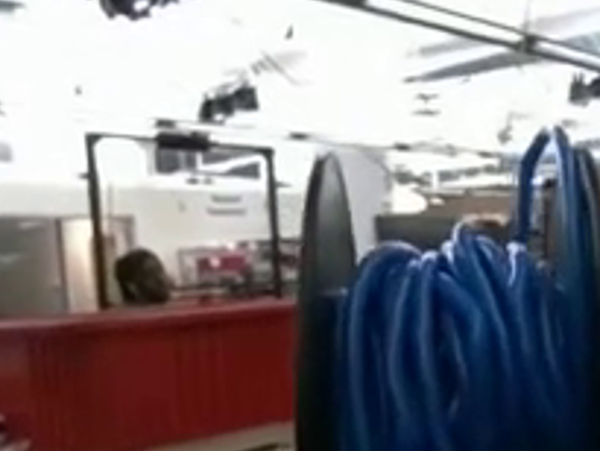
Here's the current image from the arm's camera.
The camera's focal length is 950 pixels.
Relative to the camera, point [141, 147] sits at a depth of 5.25 m.
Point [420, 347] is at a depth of 0.11 m.
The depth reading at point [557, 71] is 5.50 m.
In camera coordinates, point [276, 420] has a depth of 1.68 m.
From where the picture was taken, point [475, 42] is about 5.24 m away.
